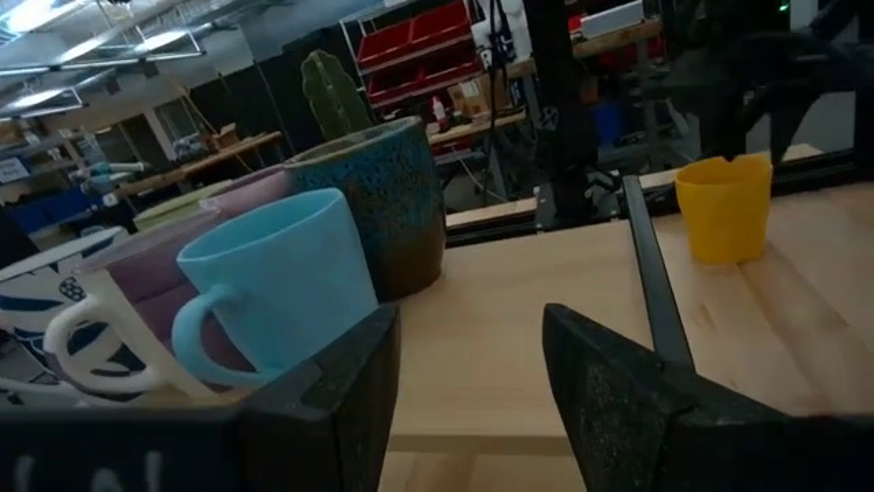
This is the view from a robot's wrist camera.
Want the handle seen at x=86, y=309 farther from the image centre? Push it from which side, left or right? right
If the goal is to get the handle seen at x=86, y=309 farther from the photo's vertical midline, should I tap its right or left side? right
